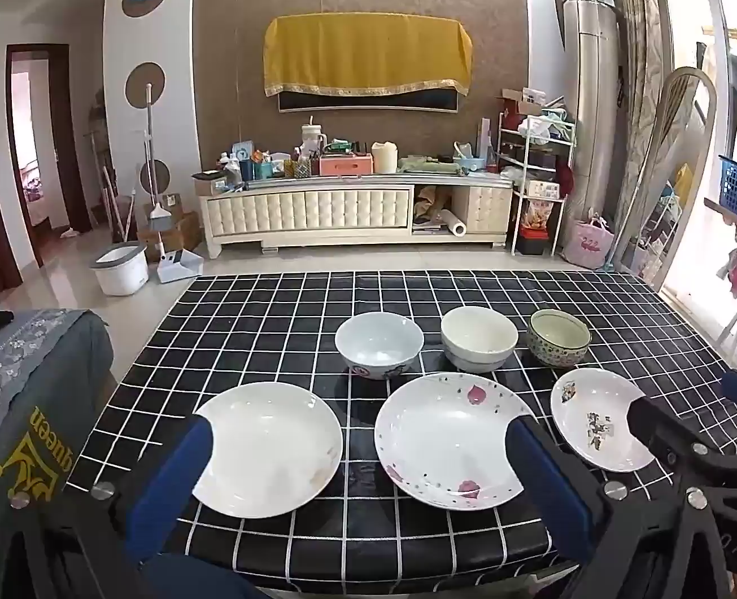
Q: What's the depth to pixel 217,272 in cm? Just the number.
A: 167.6
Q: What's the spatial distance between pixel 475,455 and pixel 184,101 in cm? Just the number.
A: 226.3
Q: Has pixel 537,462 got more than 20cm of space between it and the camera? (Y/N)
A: N
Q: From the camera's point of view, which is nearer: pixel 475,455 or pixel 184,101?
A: pixel 475,455
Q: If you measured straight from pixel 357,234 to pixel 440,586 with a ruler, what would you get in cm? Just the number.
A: 172.2
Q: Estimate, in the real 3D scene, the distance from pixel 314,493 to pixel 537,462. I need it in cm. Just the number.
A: 25.1
